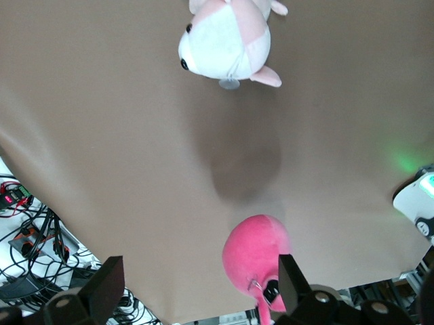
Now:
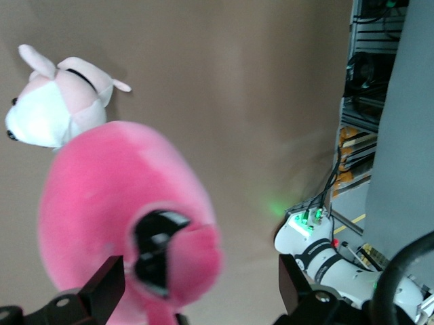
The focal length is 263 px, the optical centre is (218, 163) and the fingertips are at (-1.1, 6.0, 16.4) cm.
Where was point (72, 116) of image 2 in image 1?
[245, 46]
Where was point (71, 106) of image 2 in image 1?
[245, 34]
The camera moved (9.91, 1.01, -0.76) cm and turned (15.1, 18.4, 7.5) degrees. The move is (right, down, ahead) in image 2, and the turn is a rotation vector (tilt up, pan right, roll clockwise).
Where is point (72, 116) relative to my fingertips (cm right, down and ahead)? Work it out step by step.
In image 1: (245, 46)
Lens distortion: small
Without the rotation = (245, 46) rotated by (-15.1, -18.4, -7.5) degrees = (150, 123)
Disparity in x = 150 - 72 = 78 px
Pixels from centre = 150 - 218 = -68 px
Depth = (focal length · move right - pixels from centre · move ahead) / disparity = (263 · 9.91 - (-68) · (-0.76)) / 78 = (2606.33 - 51.68) / 78 = 2554.65 / 78 = 32.8 cm
Right of the camera ≈ -18.4 cm
Down from the camera ≈ -6.0 cm
Offset = (right, down, depth) - fingertips = (-18.4, -6.0, 32.8) - (-1.1, 6.0, 16.4) = (-17.3, -12.0, 16.4) cm
Between the fingers? no
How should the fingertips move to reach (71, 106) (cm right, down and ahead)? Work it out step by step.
In image 1: (245, 34)
Lens distortion: small
Without the rotation = (245, 34) rotated by (-15.1, -18.4, -7.5) degrees = (149, 113)
Disparity in x = 149 - 71 = 78 px
Pixels from centre = 149 - 218 = -69 px
Depth = (focal length · move right - pixels from centre · move ahead) / disparity = (263 · 9.91 - (-69) · (-0.76)) / 78 = (2606.33 - 52.44) / 78 = 2553.89 / 78 = 32.7 cm
Right of the camera ≈ -18.4 cm
Down from the camera ≈ -7.2 cm
Offset = (right, down, depth) - fingertips = (-18.4, -7.2, 32.7) - (-1.1, 6.0, 16.4) = (-17.3, -13.2, 16.3) cm
Between the fingers? no
